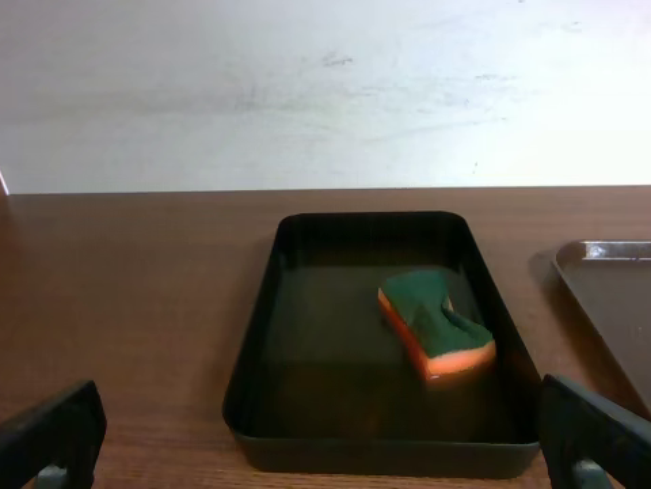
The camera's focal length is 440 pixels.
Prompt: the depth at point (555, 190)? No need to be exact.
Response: 60 cm

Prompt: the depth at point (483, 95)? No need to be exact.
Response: 57 cm

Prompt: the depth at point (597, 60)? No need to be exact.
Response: 54 cm

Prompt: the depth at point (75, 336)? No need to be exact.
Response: 38 cm

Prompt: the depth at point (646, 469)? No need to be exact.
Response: 6 cm

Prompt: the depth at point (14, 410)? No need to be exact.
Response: 31 cm

